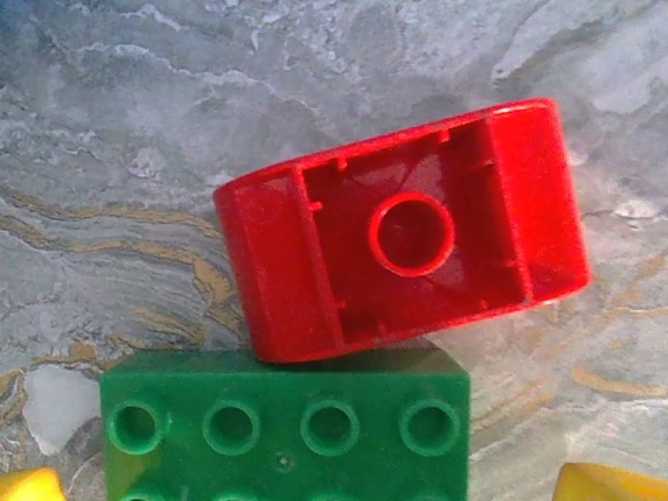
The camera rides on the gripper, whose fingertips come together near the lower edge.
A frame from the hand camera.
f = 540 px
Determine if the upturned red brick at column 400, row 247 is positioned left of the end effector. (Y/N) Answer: N
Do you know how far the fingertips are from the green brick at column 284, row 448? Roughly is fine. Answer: About 1 centimetre from the green brick at column 284, row 448.
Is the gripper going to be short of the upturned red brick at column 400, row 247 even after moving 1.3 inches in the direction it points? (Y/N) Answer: N
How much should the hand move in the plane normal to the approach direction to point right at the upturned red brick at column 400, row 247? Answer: Move the gripper 0.6 inches right and 1.6 inches up.
